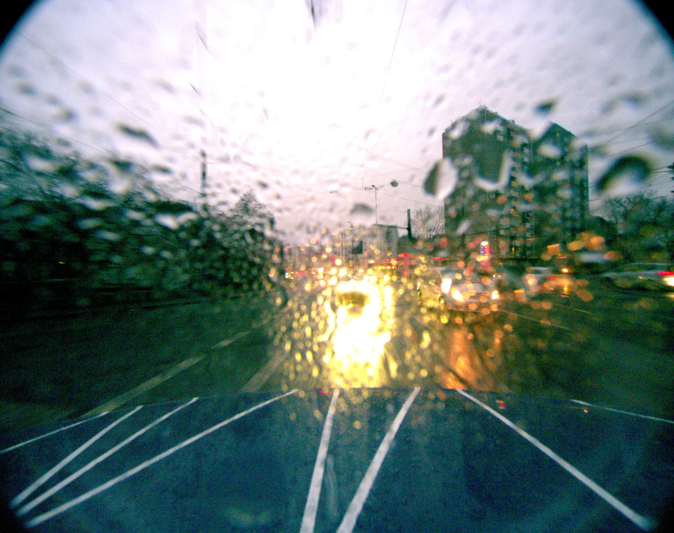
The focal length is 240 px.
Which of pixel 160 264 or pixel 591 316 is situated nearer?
pixel 591 316

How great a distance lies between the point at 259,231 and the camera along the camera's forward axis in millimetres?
21649

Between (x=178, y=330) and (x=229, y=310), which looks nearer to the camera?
(x=178, y=330)

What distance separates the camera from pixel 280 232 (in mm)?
23722

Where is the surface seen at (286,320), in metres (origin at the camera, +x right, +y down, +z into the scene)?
(-1.79, 1.76, 8.13)

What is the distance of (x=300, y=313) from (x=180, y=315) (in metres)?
5.20

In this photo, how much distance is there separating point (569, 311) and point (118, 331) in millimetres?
15448

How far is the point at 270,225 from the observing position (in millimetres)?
23448

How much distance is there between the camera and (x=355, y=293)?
1285 cm

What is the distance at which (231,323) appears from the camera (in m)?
7.95

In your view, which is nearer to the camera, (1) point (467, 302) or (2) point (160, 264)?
(1) point (467, 302)

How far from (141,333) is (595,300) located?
18504mm

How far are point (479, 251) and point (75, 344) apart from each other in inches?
2845

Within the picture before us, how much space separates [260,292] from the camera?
1917cm

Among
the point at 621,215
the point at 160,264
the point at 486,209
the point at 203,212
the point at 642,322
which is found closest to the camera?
the point at 642,322

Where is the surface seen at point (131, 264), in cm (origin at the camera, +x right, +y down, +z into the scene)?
(-1771, -42, 2024)

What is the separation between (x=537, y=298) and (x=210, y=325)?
15.2m

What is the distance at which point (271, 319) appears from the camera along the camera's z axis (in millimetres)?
8345

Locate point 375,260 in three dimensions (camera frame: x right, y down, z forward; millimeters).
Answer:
(5866, -1372, 36908)

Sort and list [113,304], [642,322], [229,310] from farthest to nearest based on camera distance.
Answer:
[113,304], [229,310], [642,322]

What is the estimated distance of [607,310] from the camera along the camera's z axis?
347 inches

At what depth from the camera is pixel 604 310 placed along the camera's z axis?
29.0 ft

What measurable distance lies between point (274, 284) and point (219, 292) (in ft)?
29.8
